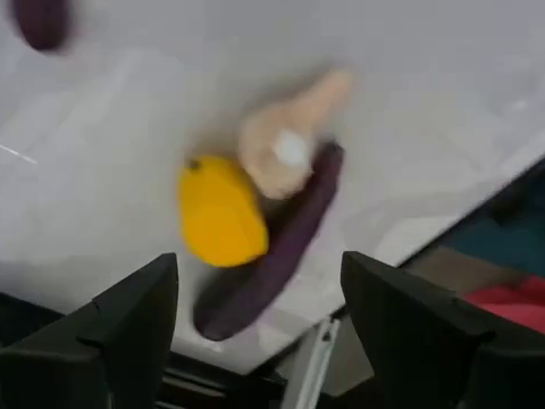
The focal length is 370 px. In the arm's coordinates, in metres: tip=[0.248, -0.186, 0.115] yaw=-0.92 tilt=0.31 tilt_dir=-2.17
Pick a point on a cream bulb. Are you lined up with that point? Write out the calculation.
Cream bulb: at (286, 142)
Spot straight below the gripper: (221, 119)
Error right in the image: about 0.027 m
Error up in the image: about 0.003 m
Image right, in the arm's axes = (cos(yaw), sin(yaw)) = (cos(-0.92), sin(-0.92)) = (0.606, -0.796)
Image up, in the arm's axes = (-sin(yaw), cos(yaw)) = (0.796, 0.606)
Move = error right * image right + error up * image up = 0.027 * (0.606, -0.796) + 0.003 * (0.796, 0.606) = (0.019, -0.020) m
Goal = tip + move = (0.248, -0.186) + (0.019, -0.020) = (0.267, -0.206) m
Length of the move = sqrt(0.019^2 + (-0.020)^2) = 0.028 m
Lined up (within 0.02 m)? 0.028 >= 0.02, so no
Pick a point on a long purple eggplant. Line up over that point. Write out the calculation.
Long purple eggplant: at (273, 252)
Spot straight below the gripper: (221, 119)
Error right in the image: about 0.027 m
Error up in the image: about -0.072 m
Image right, in the arm's axes = (cos(yaw), sin(yaw)) = (cos(-0.92), sin(-0.92)) = (0.606, -0.796)
Image up, in the arm's axes = (-sin(yaw), cos(yaw)) = (0.796, 0.606)
Move = error right * image right + error up * image up = 0.027 * (0.606, -0.796) + (-0.072) * (0.796, 0.606) = (-0.041, -0.065) m
Goal = tip + move = (0.248, -0.186) + (-0.041, -0.065) = (0.207, -0.251) m
Length of the move = sqrt((-0.041)^2 + (-0.065)^2) = 0.077 m
Already lined up (within 0.02 m)? 0.077 >= 0.02, so no
